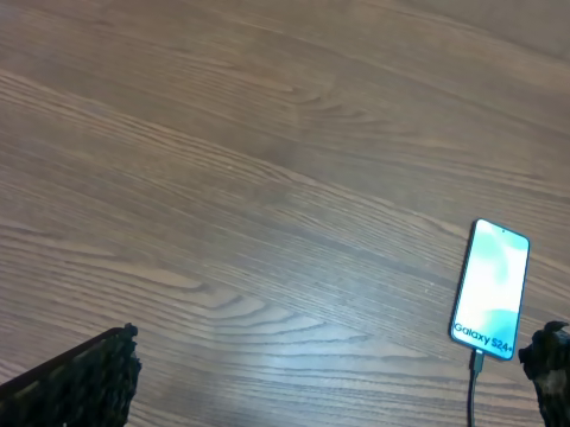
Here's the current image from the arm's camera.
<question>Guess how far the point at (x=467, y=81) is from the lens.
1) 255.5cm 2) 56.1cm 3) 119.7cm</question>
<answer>2</answer>
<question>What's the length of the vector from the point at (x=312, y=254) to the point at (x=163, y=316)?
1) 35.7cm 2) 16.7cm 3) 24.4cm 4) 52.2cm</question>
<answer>2</answer>
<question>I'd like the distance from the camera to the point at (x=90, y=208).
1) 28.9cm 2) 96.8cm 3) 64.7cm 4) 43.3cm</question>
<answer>4</answer>
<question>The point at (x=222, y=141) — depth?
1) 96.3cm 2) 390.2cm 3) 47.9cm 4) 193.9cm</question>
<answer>3</answer>
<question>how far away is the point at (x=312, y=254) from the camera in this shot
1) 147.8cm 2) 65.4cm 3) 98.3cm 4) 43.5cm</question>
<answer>4</answer>
